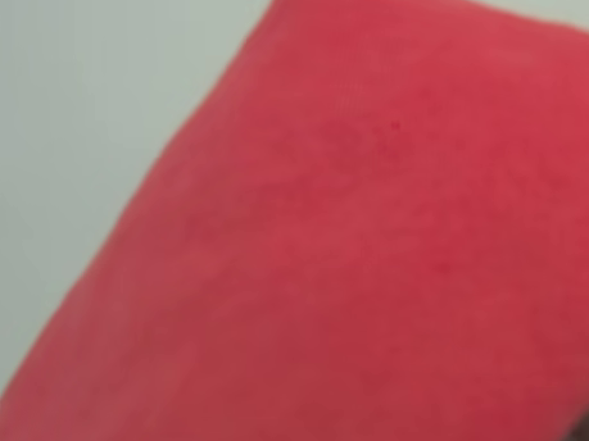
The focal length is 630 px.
Could you estimate how far the spot at (131, 148) is from the camera?
20.6 inches
From this vantage point, how far off is the spot at (34, 39)?
17.6 inches
Measure the spot at (51, 259) to the spot at (95, 39), straight line.
6.9 inches
For this image, determine the depth of the spot at (91, 191).
20.7 inches
Between the spot at (51, 259) and the spot at (95, 39), which is further from where the shot was taken?
the spot at (51, 259)
If you measured straight from the spot at (131, 148) to the spot at (34, 39) with a ruler, what would you get?
4.1 inches
Judge whether the spot at (26, 82) lies more than 10 inches away from the camera.
yes
Camera-to-spot at (51, 9) range?
17.4 inches
